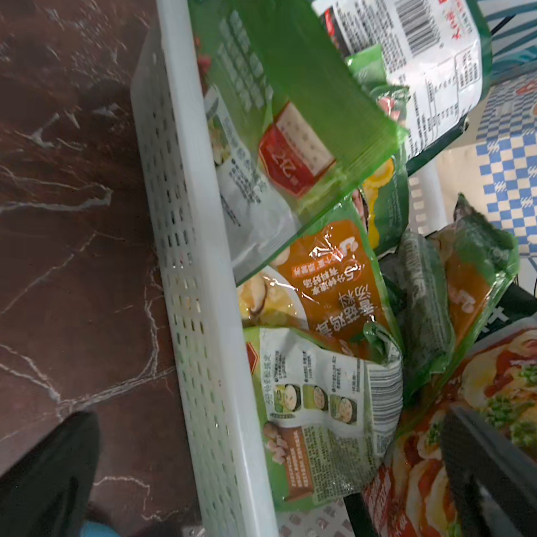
Left of the end effector or right of it, where's the green packet at (326, 393)? Use a full sentence. -> From the hand's current position, the green packet at (326, 393) is to the right.
Along the approach direction, how far is the green packet at (326, 393) past the fingertips? Use a full sentence. -> Moving straight along its axis, the tool tip reaches the level of the green packet at (326, 393) after 3 inches.
